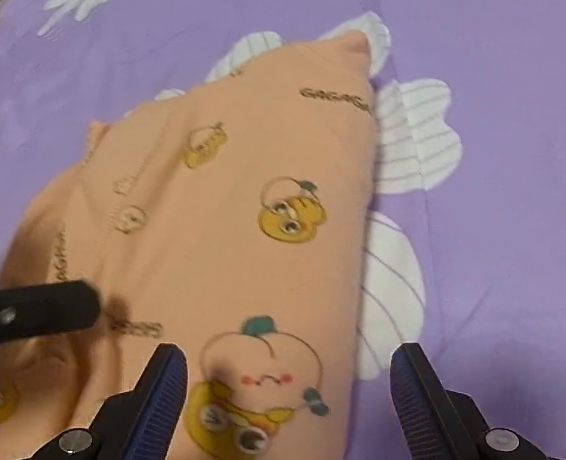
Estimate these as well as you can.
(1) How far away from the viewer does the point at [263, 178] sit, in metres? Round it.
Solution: Approx. 0.17 metres.
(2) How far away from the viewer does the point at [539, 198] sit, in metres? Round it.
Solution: Approx. 0.17 metres.
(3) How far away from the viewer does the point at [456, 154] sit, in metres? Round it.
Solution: Approx. 0.20 metres.
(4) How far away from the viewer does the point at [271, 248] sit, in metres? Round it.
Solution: Approx. 0.16 metres.
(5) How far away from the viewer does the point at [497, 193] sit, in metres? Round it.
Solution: Approx. 0.18 metres.
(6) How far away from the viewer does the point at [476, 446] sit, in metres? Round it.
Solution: Approx. 0.07 metres.
